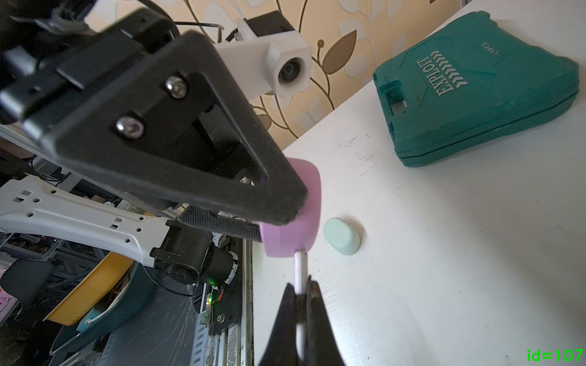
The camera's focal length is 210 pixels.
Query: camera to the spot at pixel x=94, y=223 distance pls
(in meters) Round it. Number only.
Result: 0.29
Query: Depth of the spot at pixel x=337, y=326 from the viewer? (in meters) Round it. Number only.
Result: 0.26
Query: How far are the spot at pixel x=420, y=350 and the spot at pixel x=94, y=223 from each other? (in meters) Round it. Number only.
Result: 0.43
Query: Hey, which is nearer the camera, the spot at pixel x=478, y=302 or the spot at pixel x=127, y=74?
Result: spot at pixel x=127, y=74
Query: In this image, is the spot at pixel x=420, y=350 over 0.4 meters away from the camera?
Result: Nope
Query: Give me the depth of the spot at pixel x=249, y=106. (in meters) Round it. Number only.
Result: 0.09
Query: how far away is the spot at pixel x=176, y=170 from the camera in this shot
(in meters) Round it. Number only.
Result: 0.08
